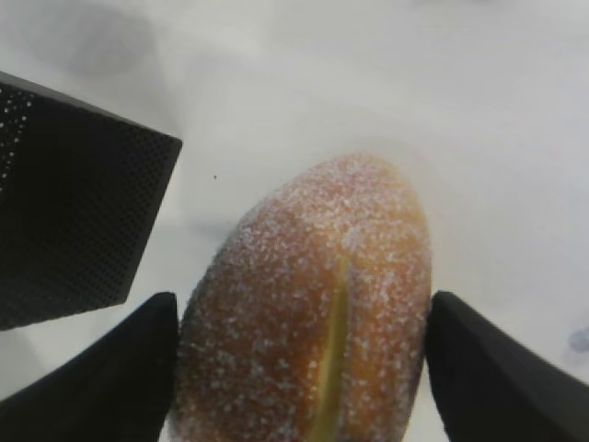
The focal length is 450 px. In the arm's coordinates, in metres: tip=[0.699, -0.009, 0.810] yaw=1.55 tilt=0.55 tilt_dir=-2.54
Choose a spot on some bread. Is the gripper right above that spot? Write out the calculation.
Bread: at (304, 326)
Spot straight below the gripper: (304, 324)
Error right in the picture ≈ 0.007 m
Error up in the picture ≈ 0.003 m
Picture right, in the arm's axes = (cos(yaw), sin(yaw)) = (cos(1.55), sin(1.55)) = (0.021, 1.000)
Picture up, in the arm's axes = (-sin(yaw), cos(yaw)) = (-1.000, 0.021)
Move = error right × picture right + error up × picture up = 0.007 × (0.021, 1.000) + 0.003 × (-1.000, 0.021) = (-0.003, 0.007) m
Target = tip + move = (0.699, -0.009) + (-0.003, 0.007) = (0.696, -0.002) m
Length of the move = √((-0.003)² + 0.007²) = 0.008 m
Lined up (within 0.02 m)? 0.008 < 0.02, so yes
